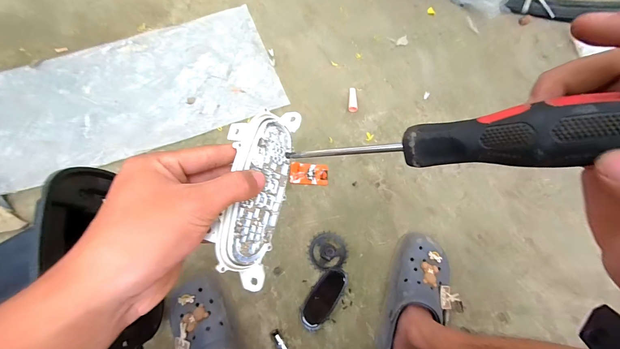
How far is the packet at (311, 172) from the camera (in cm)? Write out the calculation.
Opposite edges: (289, 172), (327, 175)
Physical span ≈ 9.3 cm
Apparent span = √((327 − 289)² + (175 − 172)²) = 38 px
Focal length ≈ 270 px
Depth = focal length × physical span / apparent span = 270 × 9.3 / 38 = 66.1 cm
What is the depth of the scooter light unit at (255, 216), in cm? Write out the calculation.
Opposite edges: (288, 112), (247, 290)
Physical span ≈ 14.8 cm
Apparent span = √((288 − 247)² + (290 − 112)²) = 183 px
Depth = focal length × physical span / apparent span = 270 × 14.8 / 183 = 21.8 cm
